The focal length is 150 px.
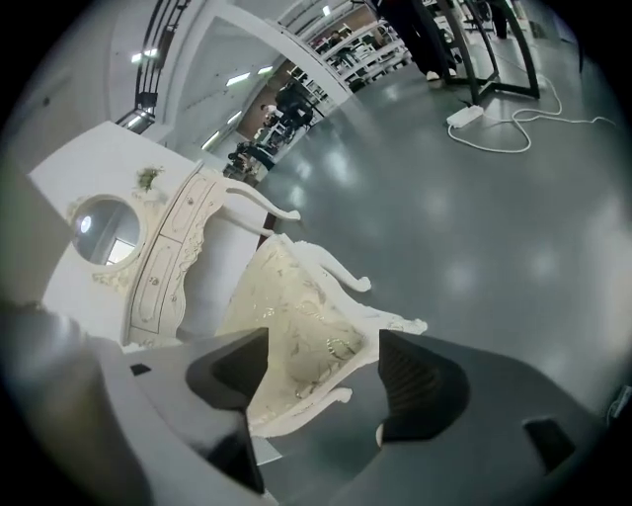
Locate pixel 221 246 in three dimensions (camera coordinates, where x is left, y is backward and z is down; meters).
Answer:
(0.746, -1.038, -0.068)

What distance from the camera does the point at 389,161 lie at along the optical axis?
672 millimetres

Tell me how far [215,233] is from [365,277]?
111.0 centimetres

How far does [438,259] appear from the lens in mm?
410

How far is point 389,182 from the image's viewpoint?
2.067 feet

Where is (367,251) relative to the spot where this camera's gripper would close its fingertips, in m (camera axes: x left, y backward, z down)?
(-0.215, -0.499, -0.069)

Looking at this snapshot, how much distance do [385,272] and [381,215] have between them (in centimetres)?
25.1

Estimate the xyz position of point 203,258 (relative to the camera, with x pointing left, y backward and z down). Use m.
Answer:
(0.824, -0.924, 0.022)

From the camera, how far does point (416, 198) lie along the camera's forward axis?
518 millimetres

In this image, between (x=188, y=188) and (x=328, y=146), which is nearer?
(x=188, y=188)

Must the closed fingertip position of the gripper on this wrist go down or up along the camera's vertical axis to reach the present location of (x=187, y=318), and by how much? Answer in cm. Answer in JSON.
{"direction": "down", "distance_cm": 34.2}

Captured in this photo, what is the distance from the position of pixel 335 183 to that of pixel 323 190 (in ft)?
0.342

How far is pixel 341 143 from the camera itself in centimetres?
109.2

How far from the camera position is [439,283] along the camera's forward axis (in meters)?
0.389

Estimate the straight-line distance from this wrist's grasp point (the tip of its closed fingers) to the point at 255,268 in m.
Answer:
0.181

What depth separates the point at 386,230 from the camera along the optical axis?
1.882 feet

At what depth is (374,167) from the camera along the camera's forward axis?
2.399 feet

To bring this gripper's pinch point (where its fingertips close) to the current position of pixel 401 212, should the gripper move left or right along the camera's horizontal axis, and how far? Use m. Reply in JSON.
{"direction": "right", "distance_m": 0.345}

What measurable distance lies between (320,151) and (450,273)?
4.770 feet

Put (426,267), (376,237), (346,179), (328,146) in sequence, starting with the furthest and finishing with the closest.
(328,146)
(346,179)
(376,237)
(426,267)

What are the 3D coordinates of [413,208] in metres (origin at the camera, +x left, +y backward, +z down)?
(-0.376, -0.518, -0.187)

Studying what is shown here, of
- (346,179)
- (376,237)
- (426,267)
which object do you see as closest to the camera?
(426,267)

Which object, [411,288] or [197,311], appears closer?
[411,288]

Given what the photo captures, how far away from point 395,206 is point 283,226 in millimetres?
902

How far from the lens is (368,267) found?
0.579 metres

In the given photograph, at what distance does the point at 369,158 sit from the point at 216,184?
0.896m
